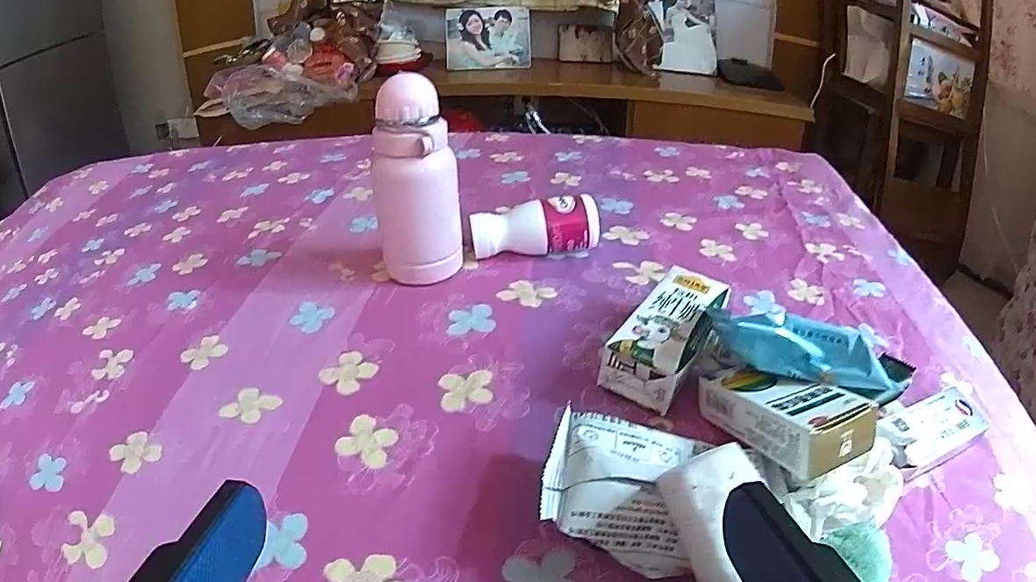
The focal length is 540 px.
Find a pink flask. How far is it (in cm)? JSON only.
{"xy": [415, 166], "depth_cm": 38.2}
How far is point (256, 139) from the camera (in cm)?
141.2
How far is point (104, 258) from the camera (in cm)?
52.7
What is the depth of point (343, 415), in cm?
32.5
